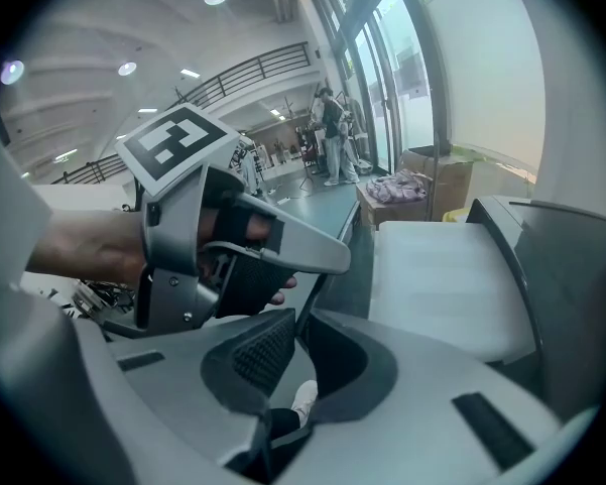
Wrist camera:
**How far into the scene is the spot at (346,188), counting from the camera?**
227.5cm

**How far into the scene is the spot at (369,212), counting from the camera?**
92.5cm

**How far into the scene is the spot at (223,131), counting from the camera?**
9.1cm

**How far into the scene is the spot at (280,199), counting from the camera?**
284.3cm

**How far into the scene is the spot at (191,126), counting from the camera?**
8.1cm

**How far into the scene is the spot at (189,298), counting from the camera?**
9.2cm

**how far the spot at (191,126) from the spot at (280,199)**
288.3cm

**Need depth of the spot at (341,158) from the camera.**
235.5cm

